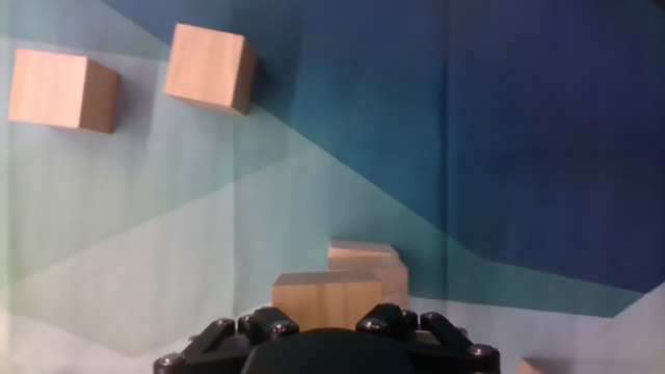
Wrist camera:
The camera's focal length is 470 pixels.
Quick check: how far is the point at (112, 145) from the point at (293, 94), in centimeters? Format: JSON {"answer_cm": 17.9}
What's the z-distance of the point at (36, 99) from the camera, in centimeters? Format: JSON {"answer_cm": 39.2}
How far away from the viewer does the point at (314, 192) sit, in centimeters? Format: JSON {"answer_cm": 45.2}
